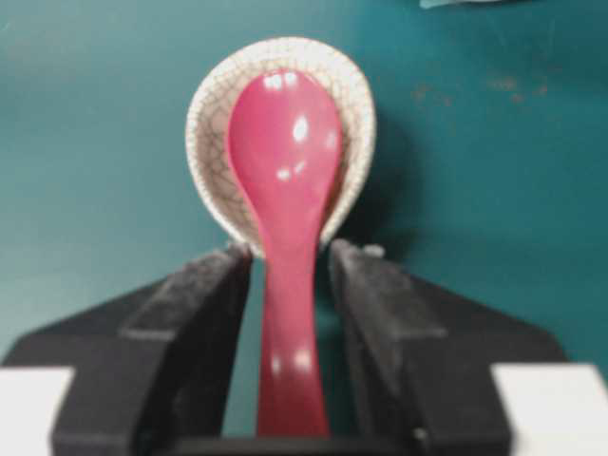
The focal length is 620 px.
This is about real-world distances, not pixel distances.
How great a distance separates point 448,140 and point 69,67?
0.169 meters

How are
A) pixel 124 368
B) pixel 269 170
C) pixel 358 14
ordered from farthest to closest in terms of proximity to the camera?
pixel 358 14 > pixel 269 170 > pixel 124 368

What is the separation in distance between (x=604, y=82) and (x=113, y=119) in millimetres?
190

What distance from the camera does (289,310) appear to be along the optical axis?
169 mm

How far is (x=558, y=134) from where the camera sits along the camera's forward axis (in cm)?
21.7

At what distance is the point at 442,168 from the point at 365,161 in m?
0.040

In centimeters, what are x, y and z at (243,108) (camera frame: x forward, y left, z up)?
(21.2, 1.9, 4.4)

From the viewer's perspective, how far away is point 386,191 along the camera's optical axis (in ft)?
0.708

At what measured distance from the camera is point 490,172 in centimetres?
21.4

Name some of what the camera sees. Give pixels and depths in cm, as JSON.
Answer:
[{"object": "spoon", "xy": [286, 143], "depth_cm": 20.5}]

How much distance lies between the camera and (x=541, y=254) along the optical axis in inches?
7.69

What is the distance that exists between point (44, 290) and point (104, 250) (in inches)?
0.96

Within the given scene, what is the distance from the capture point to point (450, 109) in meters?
0.230

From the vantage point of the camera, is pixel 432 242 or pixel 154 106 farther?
pixel 154 106

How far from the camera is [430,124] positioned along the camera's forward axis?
0.748ft

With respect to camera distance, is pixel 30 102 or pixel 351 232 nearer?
pixel 351 232

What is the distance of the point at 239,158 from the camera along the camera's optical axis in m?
0.205

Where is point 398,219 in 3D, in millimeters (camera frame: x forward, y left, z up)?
(209, -33, 6)
